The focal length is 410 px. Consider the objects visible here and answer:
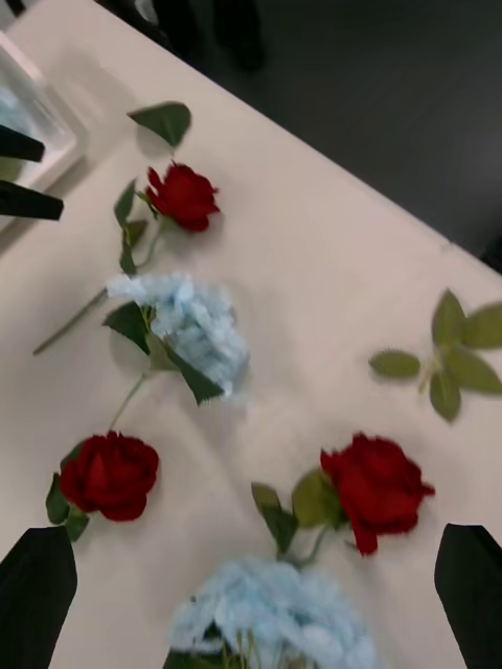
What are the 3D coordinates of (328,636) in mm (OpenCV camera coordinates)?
(57, 206, 279)

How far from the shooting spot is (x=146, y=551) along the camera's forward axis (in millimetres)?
414

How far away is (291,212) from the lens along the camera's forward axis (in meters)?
0.482

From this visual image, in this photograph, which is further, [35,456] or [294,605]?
[35,456]

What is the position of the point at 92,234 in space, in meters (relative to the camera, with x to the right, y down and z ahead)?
(-0.211, -0.140, 0.564)

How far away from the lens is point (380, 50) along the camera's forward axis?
1409mm

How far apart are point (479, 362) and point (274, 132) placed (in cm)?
36.9

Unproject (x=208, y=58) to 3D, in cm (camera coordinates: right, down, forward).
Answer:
(-15.0, -112.6, 164.7)

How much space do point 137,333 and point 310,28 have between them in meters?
1.623

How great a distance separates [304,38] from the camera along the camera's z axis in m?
1.521

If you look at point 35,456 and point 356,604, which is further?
point 35,456

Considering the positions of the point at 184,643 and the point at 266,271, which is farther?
the point at 266,271

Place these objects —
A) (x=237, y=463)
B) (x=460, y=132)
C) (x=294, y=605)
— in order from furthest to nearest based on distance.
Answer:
(x=460, y=132), (x=237, y=463), (x=294, y=605)

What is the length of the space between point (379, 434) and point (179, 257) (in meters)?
0.308

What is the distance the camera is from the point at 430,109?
129.5cm

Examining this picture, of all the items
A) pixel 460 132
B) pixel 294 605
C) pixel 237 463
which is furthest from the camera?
pixel 460 132

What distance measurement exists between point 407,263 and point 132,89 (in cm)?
50.6

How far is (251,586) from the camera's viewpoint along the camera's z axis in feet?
1.046

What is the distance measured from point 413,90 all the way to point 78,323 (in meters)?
1.359

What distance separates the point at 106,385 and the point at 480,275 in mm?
421

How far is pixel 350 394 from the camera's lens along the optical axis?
0.402 m

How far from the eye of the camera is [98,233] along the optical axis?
1.843 feet

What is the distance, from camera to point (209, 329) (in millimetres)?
388
